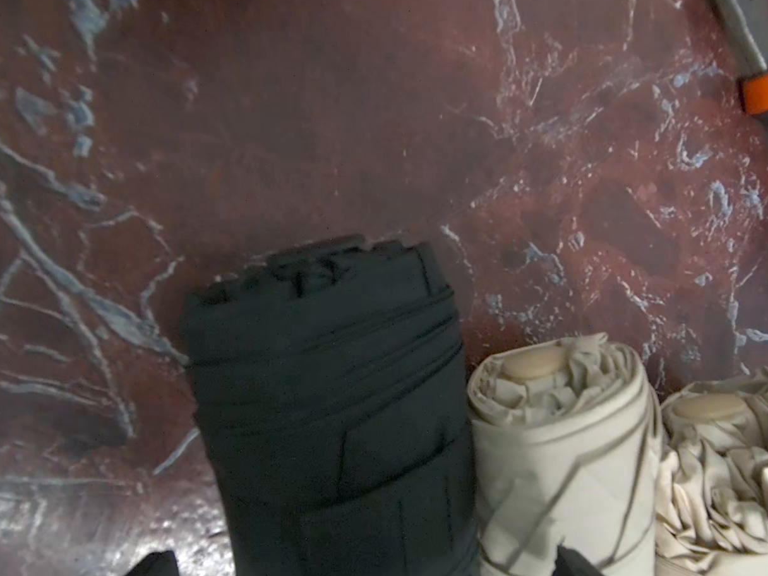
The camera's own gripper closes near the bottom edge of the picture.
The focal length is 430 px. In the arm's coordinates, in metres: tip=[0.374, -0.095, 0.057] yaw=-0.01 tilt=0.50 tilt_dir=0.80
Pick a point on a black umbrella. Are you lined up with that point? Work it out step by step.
Black umbrella: at (333, 448)
Going straight down, the gripper lands at: (360, 568)
Gap right in the image: about -0.007 m
Gap up in the image: about 0.030 m
Image right, in the arm's axes = (cos(yaw), sin(yaw)) = (cos(-0.01), sin(-0.01)) = (1.000, -0.010)
Image up, in the arm's axes = (-sin(yaw), cos(yaw)) = (0.010, 1.000)
Move = gap right * image right + gap up * image up = -0.007 * (1.000, -0.010) + 0.030 * (0.010, 1.000) = (-0.007, 0.030) m
Target = tip + move = (0.374, -0.095) + (-0.007, 0.030) = (0.367, -0.065) m
Length of the move = sqrt((-0.007)^2 + 0.030^2) = 0.031 m
Lined up (within 0.02 m)? 0.031 >= 0.02, so no
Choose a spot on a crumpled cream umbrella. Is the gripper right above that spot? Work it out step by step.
Crumpled cream umbrella: at (753, 496)
Going straight down, the gripper lands at: (360, 568)
Gap right in the image: about 0.126 m
Gap up in the image: about -0.002 m
Image right, in the arm's axes = (cos(yaw), sin(yaw)) = (cos(-0.01), sin(-0.01)) = (1.000, -0.010)
Image up, in the arm's axes = (-sin(yaw), cos(yaw)) = (0.010, 1.000)
Move = gap right * image right + gap up * image up = 0.126 * (1.000, -0.010) + (-0.002) * (0.010, 1.000) = (0.126, -0.003) m
Target = tip + move = (0.374, -0.095) + (0.126, -0.003) = (0.500, -0.098) m
Length of the move = sqrt(0.126^2 + (-0.003)^2) = 0.126 m
Lined up (within 0.02 m)? 0.126 >= 0.02, so no
